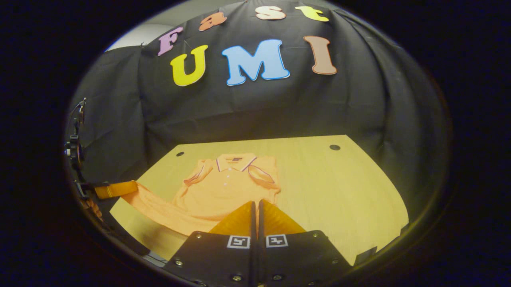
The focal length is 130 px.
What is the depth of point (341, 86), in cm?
49.7
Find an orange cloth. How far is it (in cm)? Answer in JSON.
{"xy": [231, 180], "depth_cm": 42.3}
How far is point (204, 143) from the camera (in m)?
0.772
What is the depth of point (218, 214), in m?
0.291
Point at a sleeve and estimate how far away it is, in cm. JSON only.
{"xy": [263, 172], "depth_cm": 40.2}
